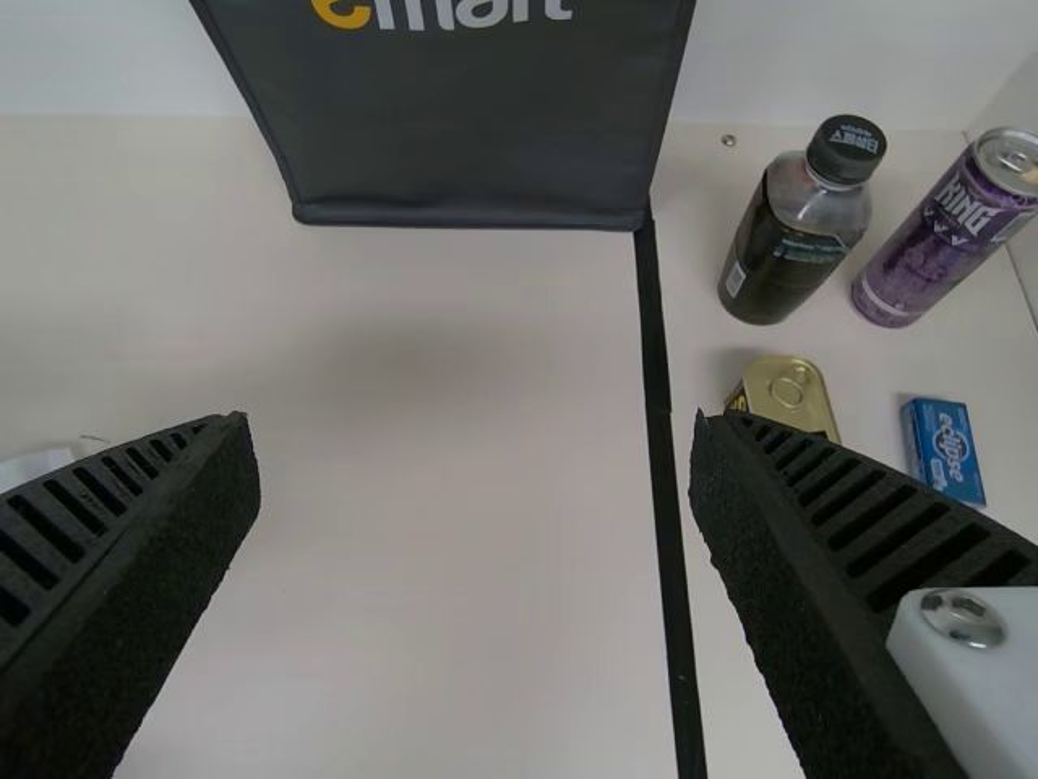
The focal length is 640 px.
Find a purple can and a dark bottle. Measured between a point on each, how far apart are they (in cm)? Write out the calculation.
Purple can: pixel (982, 202), depth ≈ 37.9 cm
Dark bottle: pixel (808, 211), depth ≈ 39.5 cm
Difference in the image plane ≈ 9.8 cm
Depth difference = 39.5 - 37.9 = 1.6 cm
Total distance = √(difference in the image plane² + depth difference²) = √(9.8² + 1.6²) = 9.9 cm
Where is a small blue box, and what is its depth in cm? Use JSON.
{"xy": [935, 426], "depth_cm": 45.1}
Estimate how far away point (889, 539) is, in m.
0.077
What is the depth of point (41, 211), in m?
0.542
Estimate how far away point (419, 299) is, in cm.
51.0
